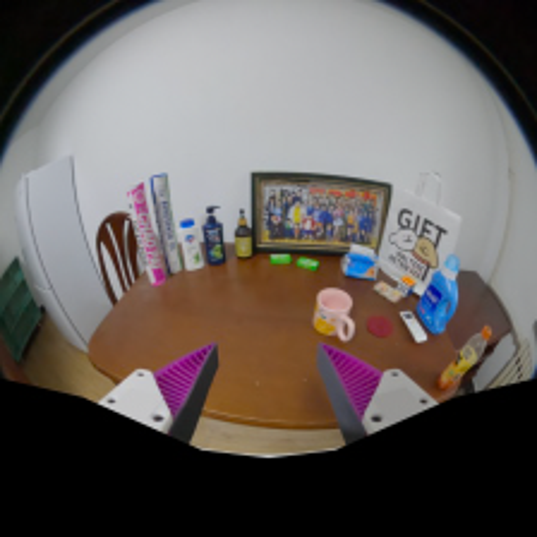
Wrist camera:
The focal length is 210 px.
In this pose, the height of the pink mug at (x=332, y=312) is 9.4 cm.
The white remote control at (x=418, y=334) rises 1.8 cm from the tabletop.
